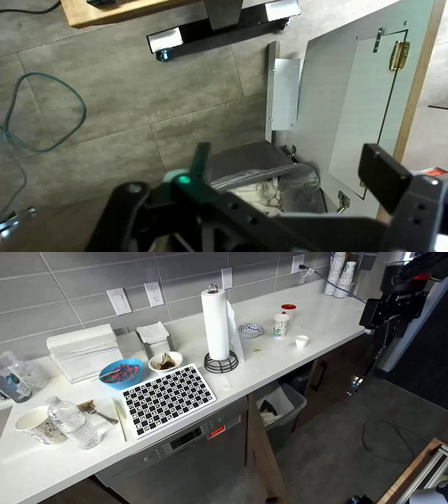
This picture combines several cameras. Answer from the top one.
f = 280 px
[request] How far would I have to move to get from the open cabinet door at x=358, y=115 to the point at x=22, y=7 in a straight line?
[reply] around 142.7 centimetres
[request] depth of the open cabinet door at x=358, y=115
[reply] around 64.7 centimetres
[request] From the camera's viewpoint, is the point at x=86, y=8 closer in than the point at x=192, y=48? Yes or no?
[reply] yes
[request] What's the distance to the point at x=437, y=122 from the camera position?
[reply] around 126.0 centimetres
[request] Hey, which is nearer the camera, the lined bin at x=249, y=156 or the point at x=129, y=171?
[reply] the lined bin at x=249, y=156
